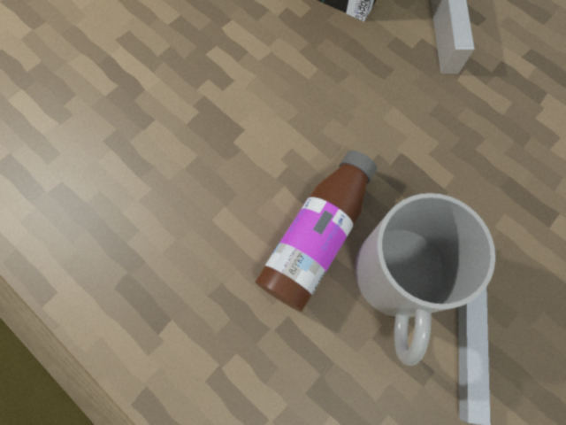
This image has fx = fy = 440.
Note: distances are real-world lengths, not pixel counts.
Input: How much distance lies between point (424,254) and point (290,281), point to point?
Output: approx. 0.13 meters
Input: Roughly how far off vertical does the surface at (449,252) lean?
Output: approx. 0°
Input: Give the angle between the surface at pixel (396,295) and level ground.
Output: approx. 89°
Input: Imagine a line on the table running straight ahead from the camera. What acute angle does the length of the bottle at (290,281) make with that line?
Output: approx. 30°
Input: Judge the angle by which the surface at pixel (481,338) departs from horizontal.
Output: approx. 0°
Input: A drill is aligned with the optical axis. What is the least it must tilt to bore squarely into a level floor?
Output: approx. 17°
